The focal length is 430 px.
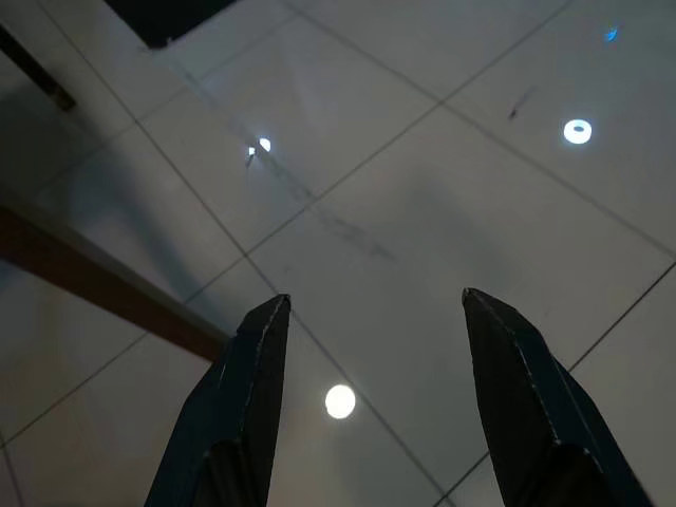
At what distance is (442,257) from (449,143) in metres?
0.26

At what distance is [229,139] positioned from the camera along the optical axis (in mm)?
1019

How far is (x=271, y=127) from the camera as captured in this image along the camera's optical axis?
1.01 metres

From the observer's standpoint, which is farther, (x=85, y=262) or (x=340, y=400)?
(x=340, y=400)

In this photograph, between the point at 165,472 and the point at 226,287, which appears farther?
the point at 226,287

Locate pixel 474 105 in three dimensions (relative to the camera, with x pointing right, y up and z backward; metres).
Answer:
(0.287, 0.321, -0.927)

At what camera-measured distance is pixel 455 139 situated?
35.54 inches

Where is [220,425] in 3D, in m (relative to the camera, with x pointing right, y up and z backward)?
(-0.019, -0.027, -0.068)

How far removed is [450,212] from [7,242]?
0.70 m

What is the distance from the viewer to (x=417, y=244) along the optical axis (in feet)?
2.72

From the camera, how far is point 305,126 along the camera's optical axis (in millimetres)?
995

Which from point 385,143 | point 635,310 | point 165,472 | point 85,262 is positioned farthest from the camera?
point 385,143

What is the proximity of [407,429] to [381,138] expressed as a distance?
0.59 meters

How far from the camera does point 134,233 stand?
94.0 cm

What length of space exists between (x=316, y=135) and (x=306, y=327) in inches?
17.57

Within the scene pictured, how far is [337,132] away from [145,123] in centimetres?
51.5

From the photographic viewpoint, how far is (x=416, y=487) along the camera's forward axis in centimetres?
64.8

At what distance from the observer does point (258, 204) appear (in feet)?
3.03

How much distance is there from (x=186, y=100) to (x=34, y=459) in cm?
85.0

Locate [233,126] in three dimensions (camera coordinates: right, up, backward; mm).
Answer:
(-260, 308, -1036)

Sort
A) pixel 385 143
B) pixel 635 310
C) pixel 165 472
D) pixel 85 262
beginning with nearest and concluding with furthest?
pixel 165 472 → pixel 85 262 → pixel 635 310 → pixel 385 143

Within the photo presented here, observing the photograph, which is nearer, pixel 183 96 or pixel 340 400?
pixel 340 400

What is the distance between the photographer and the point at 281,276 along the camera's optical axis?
0.84m
